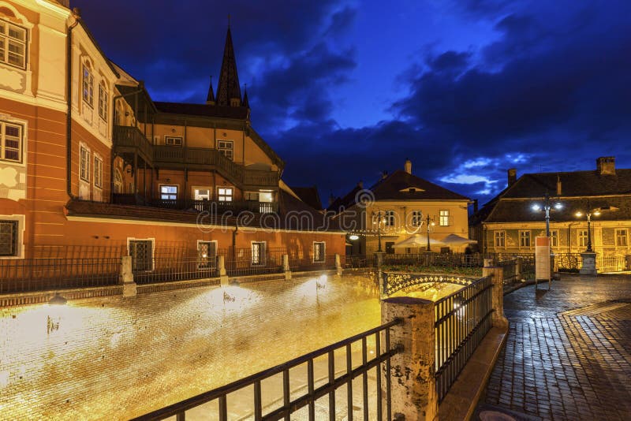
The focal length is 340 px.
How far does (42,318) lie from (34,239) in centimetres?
359

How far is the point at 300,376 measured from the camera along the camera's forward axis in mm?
16625

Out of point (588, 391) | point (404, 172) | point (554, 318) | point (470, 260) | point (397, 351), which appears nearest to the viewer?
point (397, 351)

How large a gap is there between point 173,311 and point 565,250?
118ft

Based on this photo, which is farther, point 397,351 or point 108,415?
point 108,415

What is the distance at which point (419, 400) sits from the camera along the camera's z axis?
11.0ft

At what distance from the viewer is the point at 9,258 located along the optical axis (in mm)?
11484

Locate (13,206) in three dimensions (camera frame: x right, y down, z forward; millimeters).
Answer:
(-10308, -148, 11672)

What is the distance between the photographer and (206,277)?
51.1 feet

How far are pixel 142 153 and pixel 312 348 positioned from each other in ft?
47.0

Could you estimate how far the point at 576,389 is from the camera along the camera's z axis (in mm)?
4977

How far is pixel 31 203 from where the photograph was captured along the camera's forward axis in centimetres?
1201

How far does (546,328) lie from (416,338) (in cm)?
720

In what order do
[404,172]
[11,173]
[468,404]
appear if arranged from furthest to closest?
[404,172]
[11,173]
[468,404]

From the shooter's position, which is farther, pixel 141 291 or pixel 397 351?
pixel 141 291

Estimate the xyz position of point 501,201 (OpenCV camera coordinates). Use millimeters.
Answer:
(19659, -960, 36250)

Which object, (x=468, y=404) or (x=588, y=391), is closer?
(x=468, y=404)

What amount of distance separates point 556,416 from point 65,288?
1227 cm

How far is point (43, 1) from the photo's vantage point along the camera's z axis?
39.4 feet

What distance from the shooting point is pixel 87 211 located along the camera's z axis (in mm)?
13000

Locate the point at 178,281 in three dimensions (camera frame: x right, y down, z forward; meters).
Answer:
(-5.44, 2.84, 13.62)

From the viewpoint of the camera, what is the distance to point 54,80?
1254 cm

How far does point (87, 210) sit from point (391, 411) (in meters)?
13.6
